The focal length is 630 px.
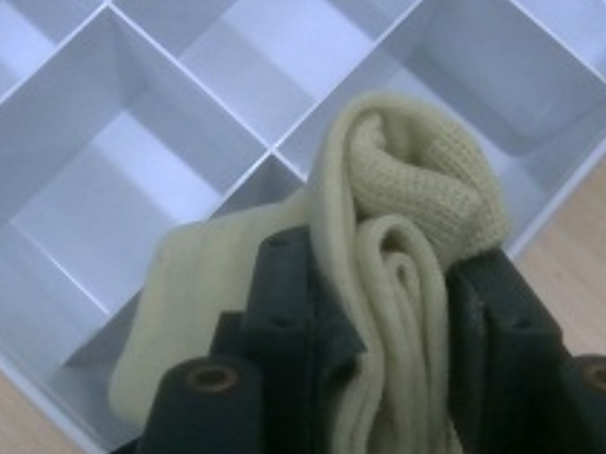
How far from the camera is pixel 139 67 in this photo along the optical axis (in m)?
0.208

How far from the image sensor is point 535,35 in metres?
0.178

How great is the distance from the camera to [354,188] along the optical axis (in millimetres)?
95

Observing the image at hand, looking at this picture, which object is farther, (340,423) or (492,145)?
(492,145)

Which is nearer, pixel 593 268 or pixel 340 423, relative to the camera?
pixel 340 423

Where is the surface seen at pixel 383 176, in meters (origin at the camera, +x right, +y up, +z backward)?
(0.012, 0.008, -0.094)

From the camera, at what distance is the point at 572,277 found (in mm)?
223

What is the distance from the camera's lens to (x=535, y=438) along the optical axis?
73 mm

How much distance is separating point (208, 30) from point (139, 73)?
34 millimetres

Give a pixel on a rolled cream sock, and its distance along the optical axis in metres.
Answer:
(392,280), 0.087 metres

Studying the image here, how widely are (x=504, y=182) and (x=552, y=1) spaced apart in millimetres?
73

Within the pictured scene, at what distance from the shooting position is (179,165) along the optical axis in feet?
0.726

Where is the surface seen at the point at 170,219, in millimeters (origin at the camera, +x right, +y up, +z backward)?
(-46, 2, -218)

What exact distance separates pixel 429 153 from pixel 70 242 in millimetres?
154

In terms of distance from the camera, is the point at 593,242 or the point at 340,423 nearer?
the point at 340,423

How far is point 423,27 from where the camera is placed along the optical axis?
0.206 m

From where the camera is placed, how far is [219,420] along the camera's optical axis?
0.201 feet
